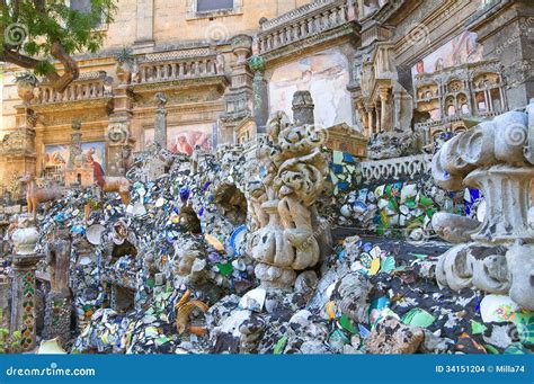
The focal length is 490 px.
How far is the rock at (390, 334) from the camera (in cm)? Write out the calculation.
Endpoints: (365, 339), (424, 339)
Physical size ≈ 28.5 cm
Apparent size = 424 − 365 = 59 px
Distance from the camera = focal length × physical size ÷ apparent size = 490 × 28.5 ÷ 59 = 236.7 cm
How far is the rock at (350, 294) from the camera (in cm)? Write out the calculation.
Endpoints: (355, 272), (355, 322)
Physical size ≈ 30.5 cm
Apparent size = 322 − 272 = 50 px
Distance from the camera = focal length × physical size ÷ apparent size = 490 × 30.5 ÷ 50 = 298.9 cm
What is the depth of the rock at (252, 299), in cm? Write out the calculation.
Endpoints: (239, 300), (265, 300)
Physical size ≈ 21.6 cm
Apparent size = 265 − 239 = 26 px
Distance from the camera = focal length × physical size ÷ apparent size = 490 × 21.6 ÷ 26 = 407.1 cm
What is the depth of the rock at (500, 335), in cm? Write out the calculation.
Endpoints: (483, 338), (517, 338)
Physical size ≈ 15.9 cm
Apparent size = 517 − 483 = 34 px
Distance from the camera = focal length × physical size ÷ apparent size = 490 × 15.9 ÷ 34 = 229.1 cm
